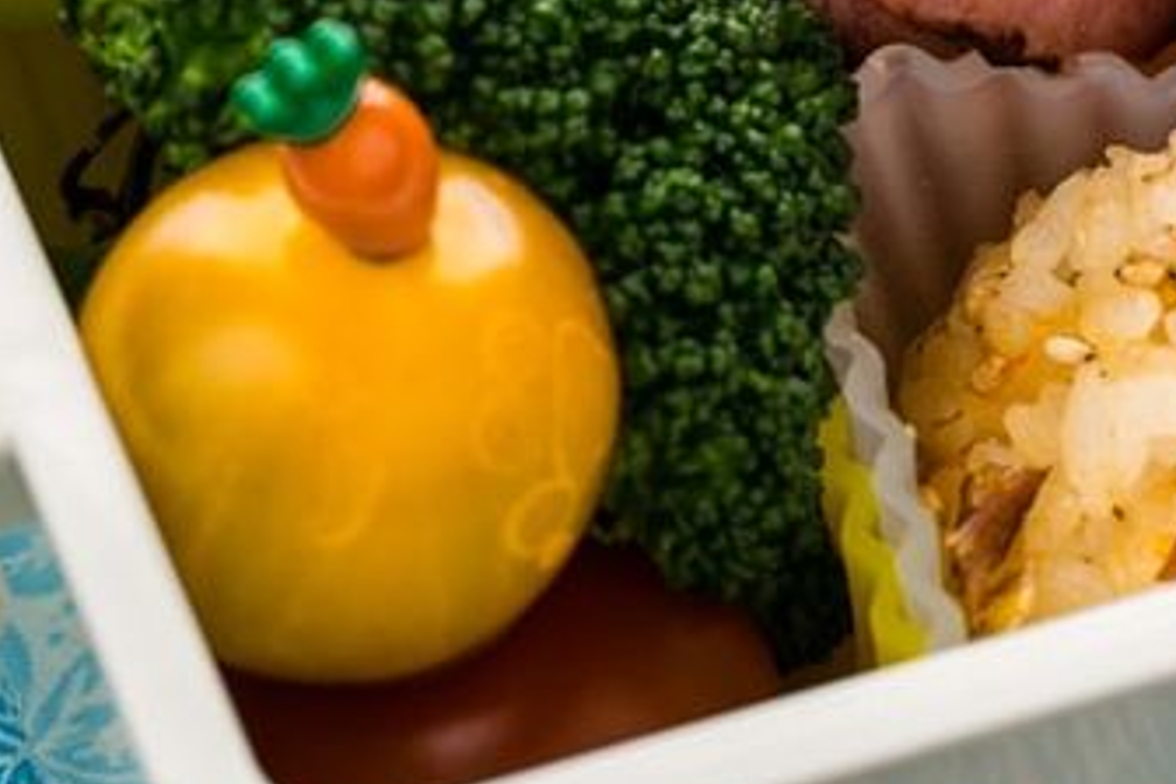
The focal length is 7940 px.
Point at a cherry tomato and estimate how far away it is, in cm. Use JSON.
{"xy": [516, 691], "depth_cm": 41.3}
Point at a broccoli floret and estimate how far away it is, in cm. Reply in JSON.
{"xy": [565, 113], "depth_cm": 41.6}
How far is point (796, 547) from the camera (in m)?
0.42
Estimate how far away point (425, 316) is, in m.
0.40
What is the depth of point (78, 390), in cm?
40.1
